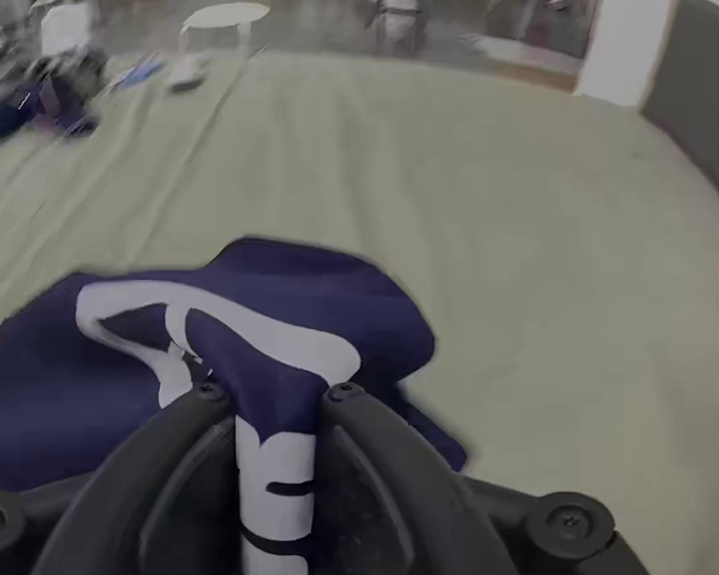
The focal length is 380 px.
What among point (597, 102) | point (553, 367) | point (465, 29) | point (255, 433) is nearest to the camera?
point (255, 433)

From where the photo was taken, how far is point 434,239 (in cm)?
40.9

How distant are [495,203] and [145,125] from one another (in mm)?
519

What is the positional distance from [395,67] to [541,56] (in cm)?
296.9

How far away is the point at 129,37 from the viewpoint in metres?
2.27

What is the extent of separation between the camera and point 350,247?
384mm

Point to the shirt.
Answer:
(121, 363)

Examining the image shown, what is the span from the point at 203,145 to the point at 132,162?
0.330 feet

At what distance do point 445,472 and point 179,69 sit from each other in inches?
31.38

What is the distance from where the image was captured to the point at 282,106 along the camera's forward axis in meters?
0.56

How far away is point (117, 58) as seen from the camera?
26.90 inches

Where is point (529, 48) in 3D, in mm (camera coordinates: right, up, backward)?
(1714, 2098, -2937)

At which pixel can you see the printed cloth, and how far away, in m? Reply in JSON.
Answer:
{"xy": [272, 435], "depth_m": 0.087}

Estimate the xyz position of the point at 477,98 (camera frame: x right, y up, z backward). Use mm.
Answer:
(253, 363, -691)

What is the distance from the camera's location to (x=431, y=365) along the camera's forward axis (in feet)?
1.04

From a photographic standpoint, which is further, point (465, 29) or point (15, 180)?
point (465, 29)

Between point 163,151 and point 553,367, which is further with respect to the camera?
point 163,151

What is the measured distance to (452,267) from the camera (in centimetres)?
38.8

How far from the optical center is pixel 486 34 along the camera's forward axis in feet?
10.21
